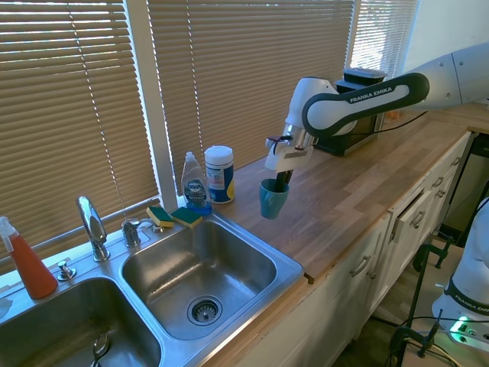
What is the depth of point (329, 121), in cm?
67.9
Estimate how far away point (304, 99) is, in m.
0.79
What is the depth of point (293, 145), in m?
0.83
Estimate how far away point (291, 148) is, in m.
0.82
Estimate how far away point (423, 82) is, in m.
0.61
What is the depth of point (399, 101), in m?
0.62
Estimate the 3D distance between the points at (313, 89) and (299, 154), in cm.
18.8
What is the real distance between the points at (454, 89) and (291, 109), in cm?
35.9
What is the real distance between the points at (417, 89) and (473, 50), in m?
0.12
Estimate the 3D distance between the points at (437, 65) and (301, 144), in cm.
34.1
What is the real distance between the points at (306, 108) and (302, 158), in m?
0.22
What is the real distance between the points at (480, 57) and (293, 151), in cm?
43.3
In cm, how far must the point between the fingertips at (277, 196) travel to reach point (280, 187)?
3.6
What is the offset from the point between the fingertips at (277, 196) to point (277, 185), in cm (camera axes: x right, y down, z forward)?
-0.2, -3.2, -2.2
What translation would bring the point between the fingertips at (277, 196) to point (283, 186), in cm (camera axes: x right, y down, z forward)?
1.3, -2.8, -2.5
